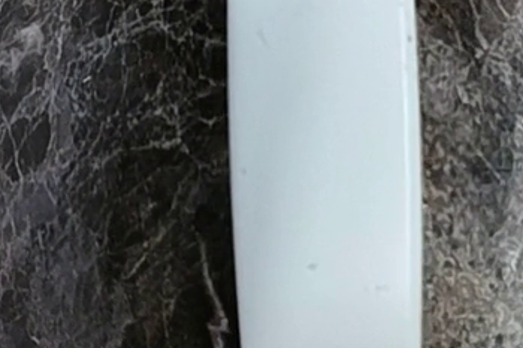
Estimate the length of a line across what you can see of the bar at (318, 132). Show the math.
True span ≈ 2.8 cm
Endpoints: (230, 134), (418, 131)
Span in the image = √((418 − 230)² + (134 − 131)²) = 188 px
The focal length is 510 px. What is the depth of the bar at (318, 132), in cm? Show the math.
Distance from the camera = focal length × true span ÷ span in the image = 510 × 2.8 ÷ 188 = 7.6 cm
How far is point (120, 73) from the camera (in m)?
0.119
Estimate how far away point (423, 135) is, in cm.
11.2
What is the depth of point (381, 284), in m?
0.075
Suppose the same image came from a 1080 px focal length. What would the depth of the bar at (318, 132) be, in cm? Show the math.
Distance from the camera = focal length × true span ÷ span in the image = 1080 × 2.8 ÷ 188 = 16.1 cm
